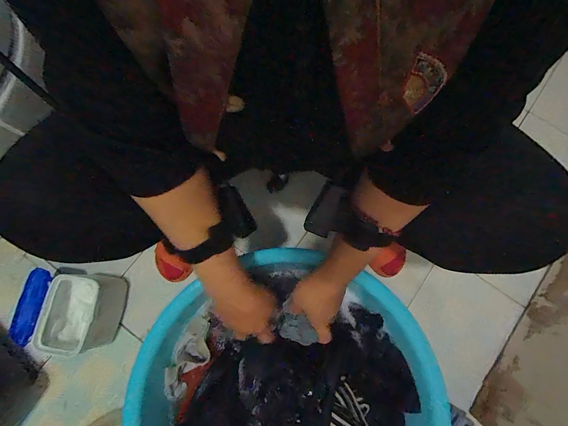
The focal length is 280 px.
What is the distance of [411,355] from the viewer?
43.5 centimetres

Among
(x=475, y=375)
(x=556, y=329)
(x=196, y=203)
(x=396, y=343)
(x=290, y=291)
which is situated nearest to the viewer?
(x=196, y=203)

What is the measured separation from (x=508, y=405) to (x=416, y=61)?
28.14 inches

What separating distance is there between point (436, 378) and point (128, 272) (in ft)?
2.15

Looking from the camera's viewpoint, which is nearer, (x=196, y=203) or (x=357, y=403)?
(x=196, y=203)

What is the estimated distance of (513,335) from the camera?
2.114 ft

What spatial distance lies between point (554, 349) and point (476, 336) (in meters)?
0.13

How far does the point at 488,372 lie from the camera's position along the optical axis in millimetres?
635

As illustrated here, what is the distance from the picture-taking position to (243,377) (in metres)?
0.44

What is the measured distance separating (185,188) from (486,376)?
76.2 cm

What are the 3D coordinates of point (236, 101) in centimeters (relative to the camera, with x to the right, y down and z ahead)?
(-3.5, -8.1, 20.5)

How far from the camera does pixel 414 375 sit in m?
0.43

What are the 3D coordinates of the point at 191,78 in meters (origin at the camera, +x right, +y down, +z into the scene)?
(-0.059, -0.086, 0.180)

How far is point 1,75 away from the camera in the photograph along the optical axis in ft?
1.16

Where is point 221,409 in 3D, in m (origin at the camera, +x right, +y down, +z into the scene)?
(-0.095, 0.299, 0.428)

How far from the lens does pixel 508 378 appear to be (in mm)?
593

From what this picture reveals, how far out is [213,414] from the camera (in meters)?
0.43

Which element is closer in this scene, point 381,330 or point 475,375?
point 381,330

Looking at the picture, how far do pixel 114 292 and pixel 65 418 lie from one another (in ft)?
0.94

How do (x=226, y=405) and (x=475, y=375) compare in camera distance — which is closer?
(x=226, y=405)

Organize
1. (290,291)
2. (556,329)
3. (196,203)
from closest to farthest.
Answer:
(196,203)
(290,291)
(556,329)

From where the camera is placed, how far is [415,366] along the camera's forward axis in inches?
16.79

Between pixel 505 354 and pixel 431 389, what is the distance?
0.37 m
